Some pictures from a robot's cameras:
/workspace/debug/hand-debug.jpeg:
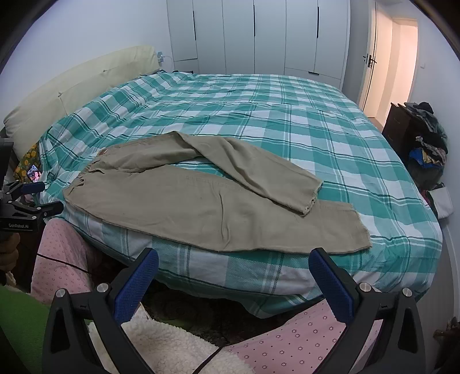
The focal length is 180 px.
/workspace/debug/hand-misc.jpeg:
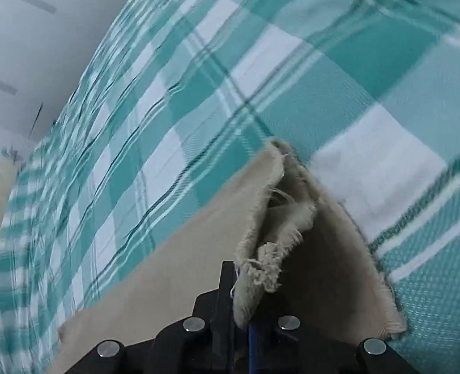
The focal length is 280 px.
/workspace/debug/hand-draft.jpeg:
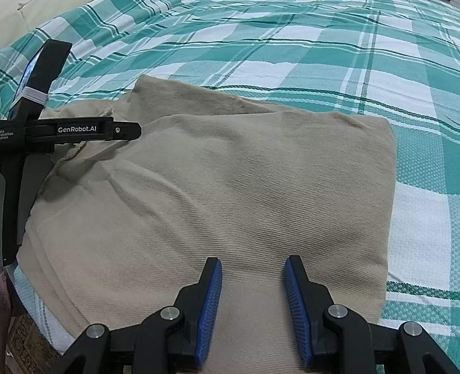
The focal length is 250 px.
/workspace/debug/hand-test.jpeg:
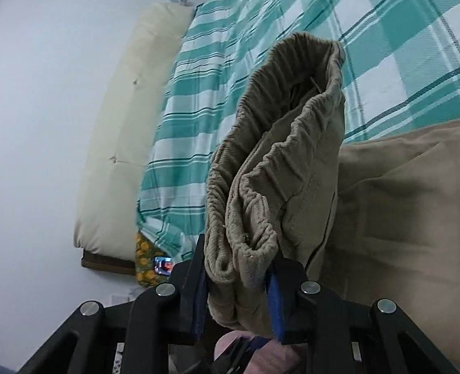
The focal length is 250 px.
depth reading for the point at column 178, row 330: 0.064 m
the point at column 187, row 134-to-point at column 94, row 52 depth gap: 0.408 m
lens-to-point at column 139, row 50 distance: 1.261 m
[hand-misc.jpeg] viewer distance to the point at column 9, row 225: 1.028 m
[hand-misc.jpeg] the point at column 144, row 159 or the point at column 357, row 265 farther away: the point at column 144, row 159
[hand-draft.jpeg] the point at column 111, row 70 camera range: 0.480 m
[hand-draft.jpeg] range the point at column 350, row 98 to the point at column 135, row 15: 0.869 m
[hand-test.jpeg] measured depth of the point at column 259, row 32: 0.670 m
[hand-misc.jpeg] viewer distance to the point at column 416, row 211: 0.112 m
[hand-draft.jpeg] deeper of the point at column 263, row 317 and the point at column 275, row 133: the point at column 275, row 133
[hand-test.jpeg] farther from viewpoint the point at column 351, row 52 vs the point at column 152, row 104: the point at column 152, row 104
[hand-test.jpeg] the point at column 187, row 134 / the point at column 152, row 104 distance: 0.409 m
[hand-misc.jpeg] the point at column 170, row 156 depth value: 0.319 m
